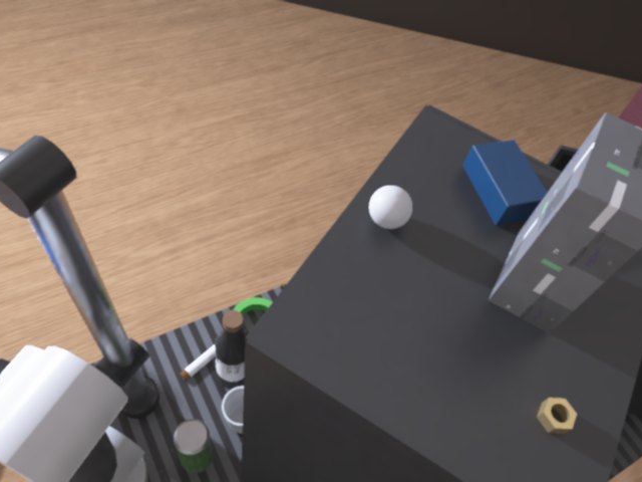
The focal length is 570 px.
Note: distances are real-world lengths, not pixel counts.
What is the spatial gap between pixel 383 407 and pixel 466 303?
134mm

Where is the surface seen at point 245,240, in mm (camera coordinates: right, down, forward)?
(-312, -2, 2349)

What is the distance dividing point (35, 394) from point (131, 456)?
32.3cm

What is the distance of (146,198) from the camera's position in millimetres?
2406

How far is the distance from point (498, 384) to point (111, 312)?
48.6 cm

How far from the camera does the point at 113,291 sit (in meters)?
2.15

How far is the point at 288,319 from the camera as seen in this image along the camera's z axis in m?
0.51

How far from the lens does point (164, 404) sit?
1.02 m

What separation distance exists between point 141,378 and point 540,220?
68.7cm

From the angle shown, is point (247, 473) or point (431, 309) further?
point (247, 473)

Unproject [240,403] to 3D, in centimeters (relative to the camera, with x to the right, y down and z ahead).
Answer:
(-14.3, 28.7, 101.0)

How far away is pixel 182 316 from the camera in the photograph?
212.7 centimetres

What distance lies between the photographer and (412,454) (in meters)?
0.46

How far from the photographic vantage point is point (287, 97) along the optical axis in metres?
2.85

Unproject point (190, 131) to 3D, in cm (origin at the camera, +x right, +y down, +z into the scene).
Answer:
(-60.7, -51.0, 264.7)

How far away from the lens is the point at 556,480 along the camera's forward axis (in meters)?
0.46

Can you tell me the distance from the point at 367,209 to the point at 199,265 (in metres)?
1.76

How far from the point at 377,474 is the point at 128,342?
43.6cm

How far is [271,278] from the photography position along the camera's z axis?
7.427 ft
